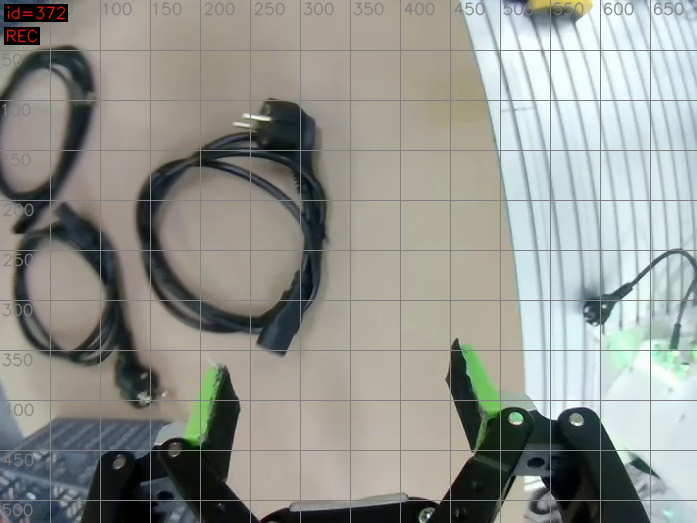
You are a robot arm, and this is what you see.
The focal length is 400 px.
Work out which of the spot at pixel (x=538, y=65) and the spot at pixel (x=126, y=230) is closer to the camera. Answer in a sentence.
Looking at the spot at pixel (x=538, y=65) and the spot at pixel (x=126, y=230), the camera sits closer to the spot at pixel (x=126, y=230).

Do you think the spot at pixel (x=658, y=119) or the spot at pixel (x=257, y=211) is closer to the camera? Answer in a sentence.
Between the spot at pixel (x=658, y=119) and the spot at pixel (x=257, y=211), the lens is nearest to the spot at pixel (x=257, y=211).

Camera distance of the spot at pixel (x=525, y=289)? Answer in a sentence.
The estimated depth of the spot at pixel (x=525, y=289) from the camera is 0.437 m.

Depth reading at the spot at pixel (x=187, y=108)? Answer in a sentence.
The camera sees the spot at pixel (x=187, y=108) at a depth of 0.283 m.

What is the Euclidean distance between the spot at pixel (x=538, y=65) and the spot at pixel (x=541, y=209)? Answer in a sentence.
The real-world distance between the spot at pixel (x=538, y=65) and the spot at pixel (x=541, y=209) is approximately 0.175 m.

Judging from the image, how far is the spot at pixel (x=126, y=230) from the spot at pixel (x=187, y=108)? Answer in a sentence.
The direct distance between the spot at pixel (x=126, y=230) and the spot at pixel (x=187, y=108) works out to 0.116 m.

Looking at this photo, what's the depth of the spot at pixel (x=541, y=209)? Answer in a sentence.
The spot at pixel (x=541, y=209) sits 0.421 m from the camera.

